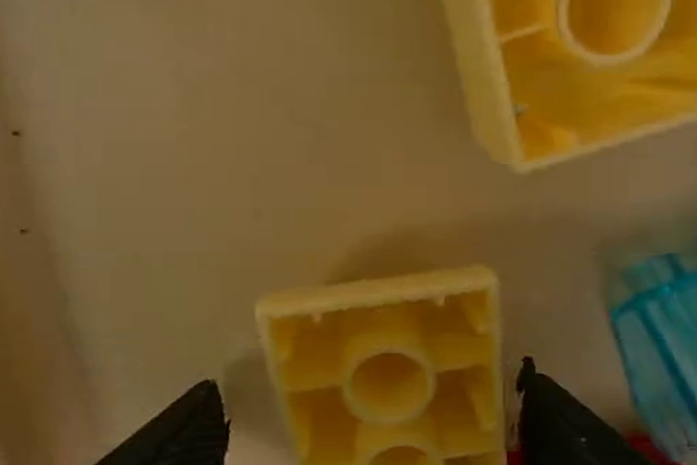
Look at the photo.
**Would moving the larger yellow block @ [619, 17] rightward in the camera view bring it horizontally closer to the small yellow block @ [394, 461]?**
No.

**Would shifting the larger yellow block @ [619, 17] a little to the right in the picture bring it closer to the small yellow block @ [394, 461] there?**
No.

